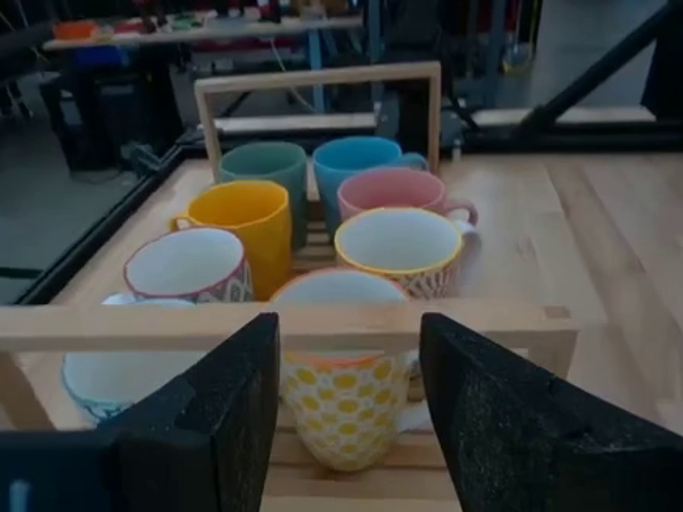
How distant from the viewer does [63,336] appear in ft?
0.643

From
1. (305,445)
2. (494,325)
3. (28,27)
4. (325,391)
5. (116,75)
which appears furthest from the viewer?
(28,27)

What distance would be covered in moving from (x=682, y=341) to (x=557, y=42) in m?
3.761

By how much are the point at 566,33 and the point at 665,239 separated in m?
3.879

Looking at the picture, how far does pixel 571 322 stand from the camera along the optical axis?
0.187 metres

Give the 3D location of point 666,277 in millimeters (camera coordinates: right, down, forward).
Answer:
(295, 19, 473)

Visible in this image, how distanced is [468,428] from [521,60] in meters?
3.845

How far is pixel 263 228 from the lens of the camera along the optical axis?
0.403 m

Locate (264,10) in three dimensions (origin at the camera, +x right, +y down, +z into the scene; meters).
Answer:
(-0.480, -1.531, 3.104)

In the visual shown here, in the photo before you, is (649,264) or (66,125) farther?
(66,125)

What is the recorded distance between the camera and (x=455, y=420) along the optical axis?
0.089 metres

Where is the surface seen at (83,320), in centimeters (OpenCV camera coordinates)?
(-10.8, 2.7, 20.5)

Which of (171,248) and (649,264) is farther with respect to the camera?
(649,264)

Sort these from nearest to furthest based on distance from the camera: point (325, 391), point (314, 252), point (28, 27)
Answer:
point (325, 391), point (314, 252), point (28, 27)

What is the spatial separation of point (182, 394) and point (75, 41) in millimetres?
3671

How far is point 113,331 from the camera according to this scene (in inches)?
7.76

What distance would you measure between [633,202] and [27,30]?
4.213 m

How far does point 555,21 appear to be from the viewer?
4.119 meters

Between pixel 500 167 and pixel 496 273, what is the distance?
0.246 meters

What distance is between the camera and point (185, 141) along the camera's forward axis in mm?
814

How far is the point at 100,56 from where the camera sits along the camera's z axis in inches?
124.13

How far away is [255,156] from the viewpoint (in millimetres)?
537

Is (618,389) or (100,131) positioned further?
(100,131)
